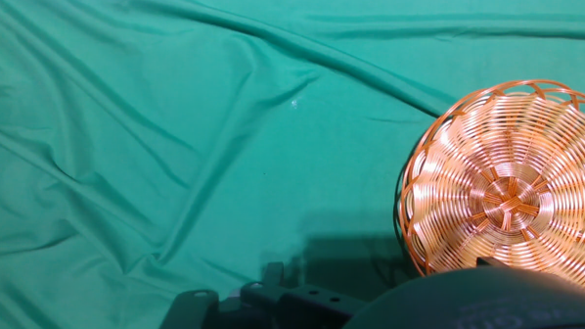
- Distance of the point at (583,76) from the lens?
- Approximately 41.4 cm
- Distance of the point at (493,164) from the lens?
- Approximately 41.1 cm
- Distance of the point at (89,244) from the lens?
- Approximately 43.0 cm
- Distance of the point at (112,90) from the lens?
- Approximately 42.5 cm
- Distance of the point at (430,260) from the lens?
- Approximately 39.9 cm
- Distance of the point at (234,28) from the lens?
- Approximately 41.9 cm
